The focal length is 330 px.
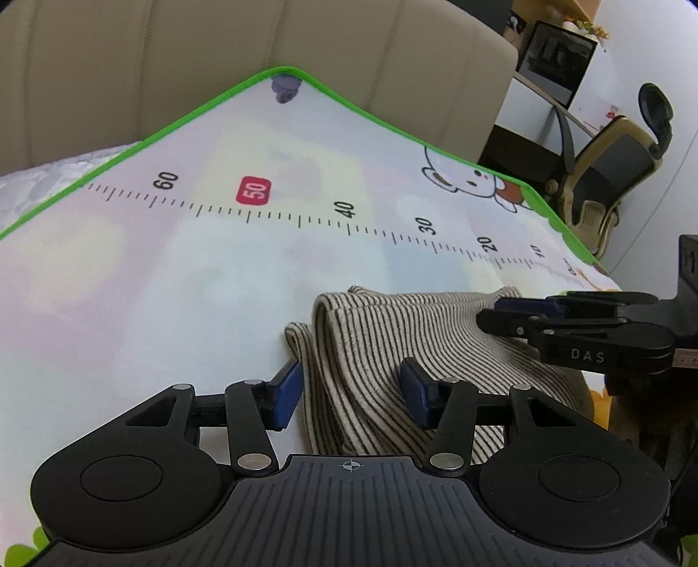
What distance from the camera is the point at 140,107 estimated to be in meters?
0.325

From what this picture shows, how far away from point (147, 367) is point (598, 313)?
11.74 inches

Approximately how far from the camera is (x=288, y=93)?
409mm

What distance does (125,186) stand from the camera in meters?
0.262

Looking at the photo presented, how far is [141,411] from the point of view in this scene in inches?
2.90

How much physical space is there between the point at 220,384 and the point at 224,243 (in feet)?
0.431

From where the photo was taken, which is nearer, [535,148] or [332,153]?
[332,153]

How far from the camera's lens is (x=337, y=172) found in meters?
0.405

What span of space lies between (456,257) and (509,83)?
547 mm

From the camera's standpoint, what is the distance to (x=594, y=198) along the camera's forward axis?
0.916 metres

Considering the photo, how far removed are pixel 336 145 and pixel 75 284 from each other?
383mm

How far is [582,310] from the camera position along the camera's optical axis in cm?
19.5

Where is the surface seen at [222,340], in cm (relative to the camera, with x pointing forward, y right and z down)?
(19.8, -8.2, 3.3)

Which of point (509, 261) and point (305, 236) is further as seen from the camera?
point (509, 261)

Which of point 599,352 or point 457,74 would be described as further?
point 457,74

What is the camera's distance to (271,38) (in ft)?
1.139

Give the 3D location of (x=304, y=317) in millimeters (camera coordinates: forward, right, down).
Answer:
(232, -33, 20)

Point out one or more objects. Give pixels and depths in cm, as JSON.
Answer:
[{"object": "mat", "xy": [174, 284], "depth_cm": 21.5}]
